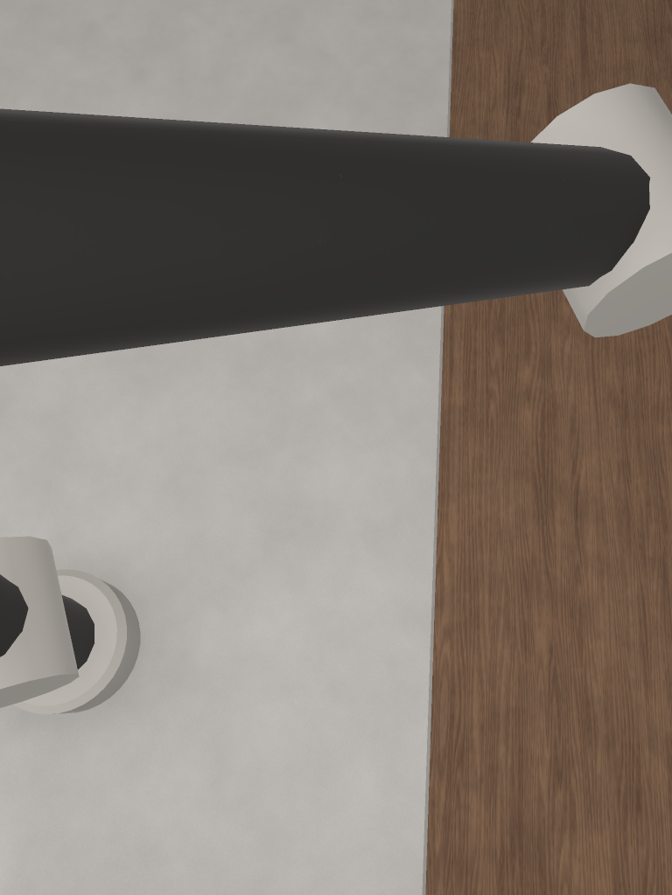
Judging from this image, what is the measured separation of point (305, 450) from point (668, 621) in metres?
1.02

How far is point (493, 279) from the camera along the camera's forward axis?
185 mm

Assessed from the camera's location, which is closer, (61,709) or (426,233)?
(426,233)

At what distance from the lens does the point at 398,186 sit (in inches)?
6.10

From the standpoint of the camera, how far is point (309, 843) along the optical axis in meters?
0.37

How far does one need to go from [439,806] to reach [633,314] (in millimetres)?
1073

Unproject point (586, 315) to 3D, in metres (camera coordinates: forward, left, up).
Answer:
(0.234, -0.082, 0.043)

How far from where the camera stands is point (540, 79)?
1.62 meters

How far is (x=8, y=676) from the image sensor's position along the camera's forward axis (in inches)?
10.92

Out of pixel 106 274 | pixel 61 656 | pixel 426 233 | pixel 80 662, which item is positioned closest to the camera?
pixel 106 274

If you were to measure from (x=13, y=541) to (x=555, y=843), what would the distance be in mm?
1098

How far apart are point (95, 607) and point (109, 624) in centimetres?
1.2

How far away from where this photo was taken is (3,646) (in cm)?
27.6

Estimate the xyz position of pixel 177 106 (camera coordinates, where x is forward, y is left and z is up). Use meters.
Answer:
(0.532, 0.118, 0.255)

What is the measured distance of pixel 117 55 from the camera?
1.802 ft

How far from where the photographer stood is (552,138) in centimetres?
23.3

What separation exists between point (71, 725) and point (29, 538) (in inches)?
5.44

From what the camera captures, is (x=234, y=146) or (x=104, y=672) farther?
(x=104, y=672)

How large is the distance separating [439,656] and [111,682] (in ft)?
2.99

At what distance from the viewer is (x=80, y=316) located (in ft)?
0.40

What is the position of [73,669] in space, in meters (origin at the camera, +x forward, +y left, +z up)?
(0.301, 0.111, -0.094)

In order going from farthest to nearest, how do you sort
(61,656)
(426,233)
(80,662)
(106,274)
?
1. (80,662)
2. (61,656)
3. (426,233)
4. (106,274)
